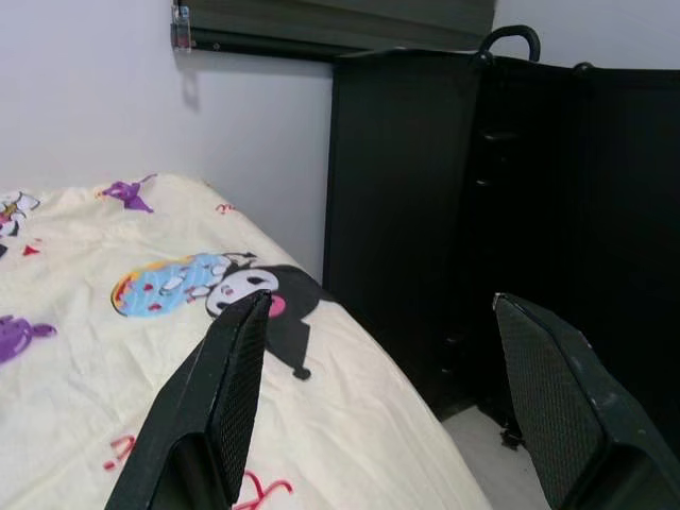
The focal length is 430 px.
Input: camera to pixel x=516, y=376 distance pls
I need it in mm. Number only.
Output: 98
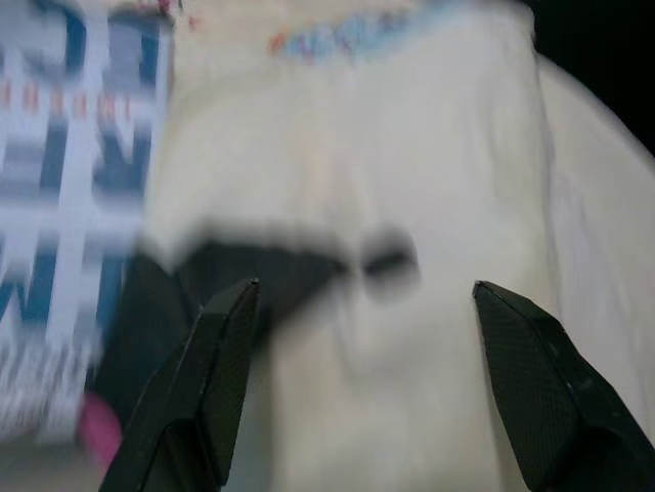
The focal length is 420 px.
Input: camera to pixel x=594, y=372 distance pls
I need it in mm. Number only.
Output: 73
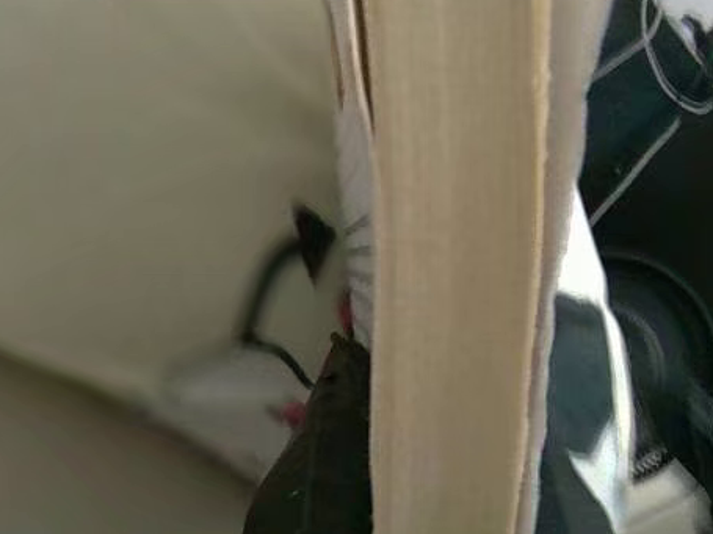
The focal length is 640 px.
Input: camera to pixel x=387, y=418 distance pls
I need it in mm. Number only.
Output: 59
